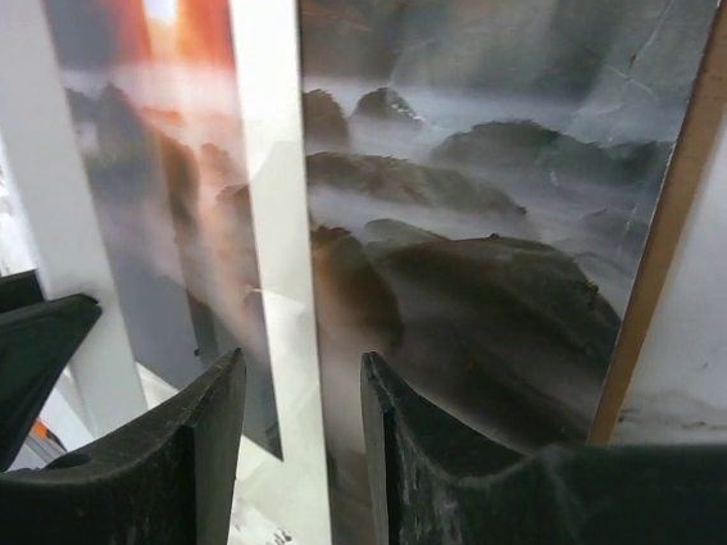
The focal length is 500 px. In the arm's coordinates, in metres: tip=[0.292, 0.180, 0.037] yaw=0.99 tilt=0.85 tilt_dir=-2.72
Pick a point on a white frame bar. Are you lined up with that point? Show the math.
White frame bar: pixel (1, 27)
Spot straight below the gripper: (343, 338)
Offset right in the picture ≈ -0.103 m
Offset up in the picture ≈ 0.093 m
Picture right, in the arm's axes = (cos(yaw), sin(yaw)) = (cos(0.99), sin(0.99)) = (0.549, 0.836)
Picture up, in the arm's axes = (-sin(yaw), cos(yaw)) = (-0.836, 0.549)
Move = offset right × picture right + offset up × picture up = -0.103 × (0.549, 0.836) + 0.093 × (-0.836, 0.549) = (-0.134, -0.035) m
Target = tip + move = (0.292, 0.180) + (-0.134, -0.035) = (0.158, 0.145) m
Distance to move = √((-0.134)² + (-0.035)²) = 0.138 m
Lined up (within 0.02 m)? 0.138 ≥ 0.02, so no
